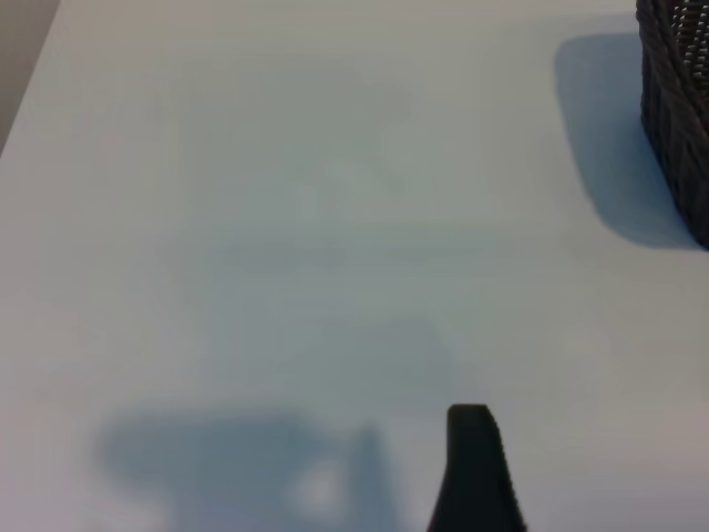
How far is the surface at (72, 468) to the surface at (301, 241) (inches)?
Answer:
5.6 in
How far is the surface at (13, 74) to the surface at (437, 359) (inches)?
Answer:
14.8 in
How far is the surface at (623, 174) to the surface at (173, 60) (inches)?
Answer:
11.3 in
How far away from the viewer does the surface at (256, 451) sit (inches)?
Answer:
9.3 in
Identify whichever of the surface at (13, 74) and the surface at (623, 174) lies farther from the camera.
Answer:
The surface at (13, 74)
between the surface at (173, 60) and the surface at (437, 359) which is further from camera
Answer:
The surface at (173, 60)
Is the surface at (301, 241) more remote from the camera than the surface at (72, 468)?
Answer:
Yes
